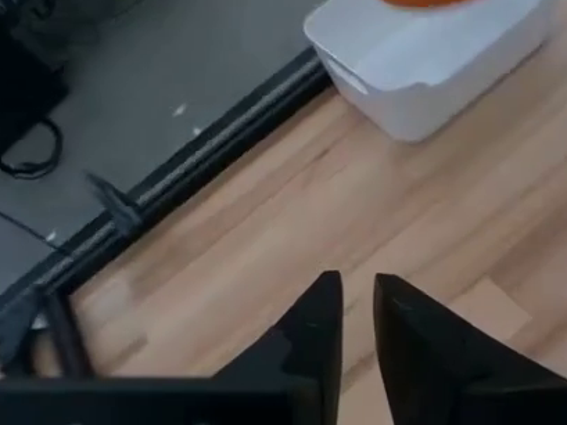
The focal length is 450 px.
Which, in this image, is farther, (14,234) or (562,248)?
(14,234)

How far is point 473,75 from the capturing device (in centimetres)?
36.3

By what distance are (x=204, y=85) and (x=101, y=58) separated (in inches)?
27.96

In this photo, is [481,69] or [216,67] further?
[216,67]

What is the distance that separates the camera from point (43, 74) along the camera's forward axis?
7.421 ft

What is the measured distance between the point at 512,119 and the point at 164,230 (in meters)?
0.339

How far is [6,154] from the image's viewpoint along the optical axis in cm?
220.5

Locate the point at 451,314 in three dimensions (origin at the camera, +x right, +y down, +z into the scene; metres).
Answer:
(0.030, 0.019, 0.079)

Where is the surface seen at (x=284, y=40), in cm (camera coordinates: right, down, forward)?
(0.9, -70.7, 185.4)

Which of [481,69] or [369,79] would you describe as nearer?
[481,69]

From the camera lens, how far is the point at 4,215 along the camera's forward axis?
1972mm

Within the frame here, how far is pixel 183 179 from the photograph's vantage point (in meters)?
0.460

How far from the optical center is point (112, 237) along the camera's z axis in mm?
458

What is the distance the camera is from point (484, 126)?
1.229 feet

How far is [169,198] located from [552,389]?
44.3 cm

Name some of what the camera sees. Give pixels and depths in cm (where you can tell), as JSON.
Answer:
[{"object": "black frame rail", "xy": [173, 157]}, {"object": "basket", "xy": [430, 58], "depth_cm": 43.1}]

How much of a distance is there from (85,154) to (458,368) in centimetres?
211.9

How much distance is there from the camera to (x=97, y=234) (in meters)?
0.460
